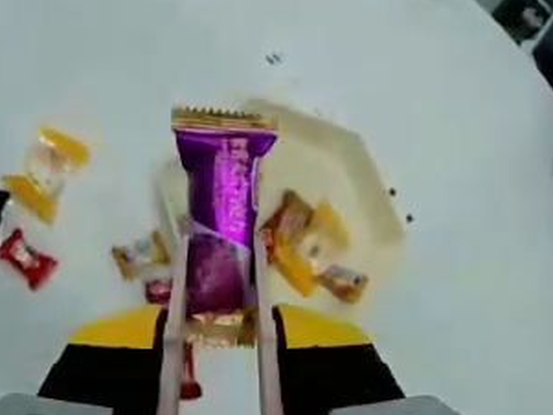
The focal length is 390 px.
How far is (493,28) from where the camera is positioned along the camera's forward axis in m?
0.666

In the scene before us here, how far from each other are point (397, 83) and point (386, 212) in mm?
208

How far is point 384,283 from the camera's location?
357 mm

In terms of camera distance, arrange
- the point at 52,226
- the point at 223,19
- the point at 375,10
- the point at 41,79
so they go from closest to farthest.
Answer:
the point at 52,226
the point at 41,79
the point at 223,19
the point at 375,10

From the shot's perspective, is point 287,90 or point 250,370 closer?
point 250,370

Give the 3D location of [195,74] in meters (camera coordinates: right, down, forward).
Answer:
(-0.081, -0.135, 0.372)

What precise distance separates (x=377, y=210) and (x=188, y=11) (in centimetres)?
30.5

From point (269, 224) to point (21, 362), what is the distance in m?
0.228

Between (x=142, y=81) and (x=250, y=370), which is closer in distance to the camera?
(x=250, y=370)

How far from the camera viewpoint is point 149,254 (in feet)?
0.952

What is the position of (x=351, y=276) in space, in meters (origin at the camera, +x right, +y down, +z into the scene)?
(0.065, 0.060, 0.327)

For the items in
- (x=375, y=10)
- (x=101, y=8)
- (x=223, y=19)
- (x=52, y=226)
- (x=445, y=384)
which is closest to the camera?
(x=52, y=226)

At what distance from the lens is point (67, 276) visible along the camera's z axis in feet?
0.870

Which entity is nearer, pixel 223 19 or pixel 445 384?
pixel 445 384

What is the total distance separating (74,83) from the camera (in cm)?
32.2

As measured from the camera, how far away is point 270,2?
456 millimetres

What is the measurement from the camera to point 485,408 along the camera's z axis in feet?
1.125

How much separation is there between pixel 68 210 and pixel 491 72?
66.6cm

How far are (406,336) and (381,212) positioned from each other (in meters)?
0.124

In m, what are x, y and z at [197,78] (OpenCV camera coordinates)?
(-0.079, -0.130, 0.371)

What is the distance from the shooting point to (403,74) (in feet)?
1.589

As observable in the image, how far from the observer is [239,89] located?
38.3 cm

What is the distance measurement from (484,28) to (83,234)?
30.58 inches
